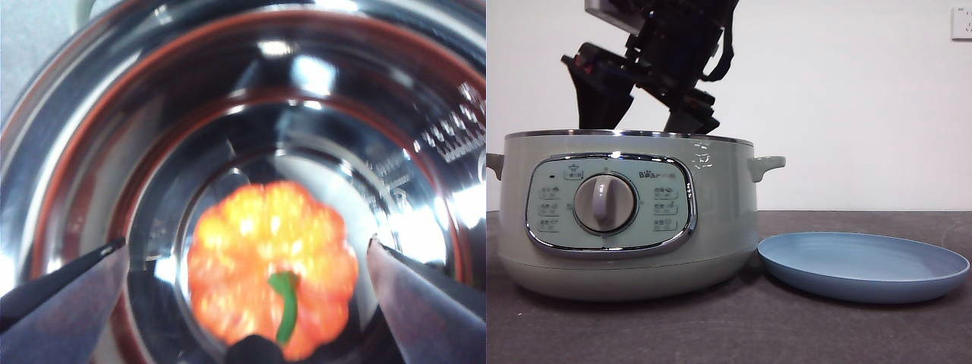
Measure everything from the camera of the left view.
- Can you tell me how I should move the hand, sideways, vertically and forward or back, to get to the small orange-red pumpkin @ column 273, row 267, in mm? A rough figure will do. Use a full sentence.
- In gripper coordinates, the offset from the fingertips to the small orange-red pumpkin @ column 273, row 267 is 10 mm to the right, 8 mm down and 1 mm back.
